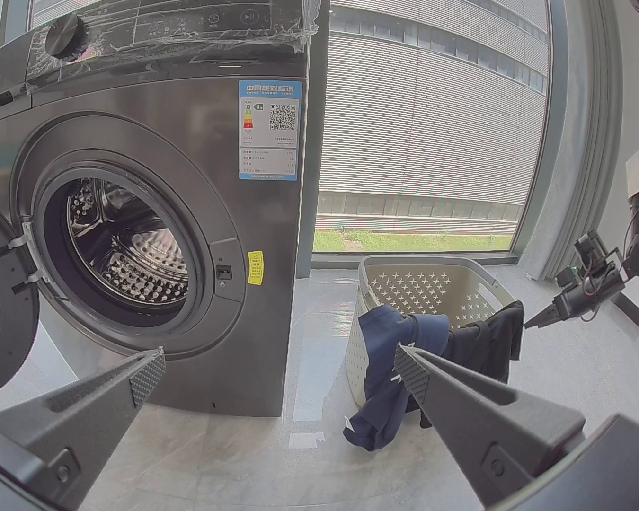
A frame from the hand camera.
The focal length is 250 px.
[INFO] nearer the camera, pixel [274, 364] or pixel [120, 69]: pixel [120, 69]
[INFO] d_depth(pixel [350, 132], pixel [415, 286]): 258 millimetres
[INFO] sensor-to-pixel [262, 295] distance: 346 millimetres
[INFO] distant one of pixel [355, 160], pixel [449, 193]: pixel [449, 193]
[INFO] point-to-point distance pixel [355, 160]–pixel [262, 295]: 878 millimetres
